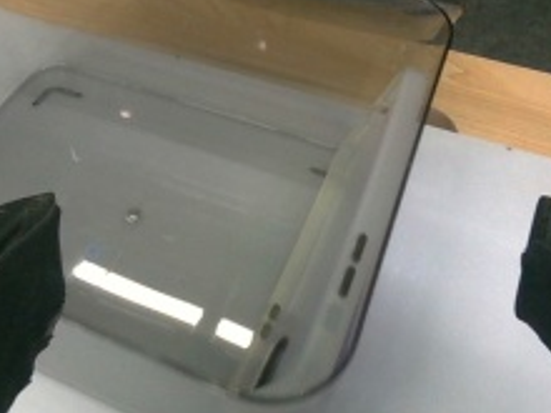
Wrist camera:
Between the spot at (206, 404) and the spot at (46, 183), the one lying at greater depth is the spot at (46, 183).
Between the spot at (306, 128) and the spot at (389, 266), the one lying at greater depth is the spot at (306, 128).
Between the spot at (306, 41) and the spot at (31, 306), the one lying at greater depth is the spot at (306, 41).
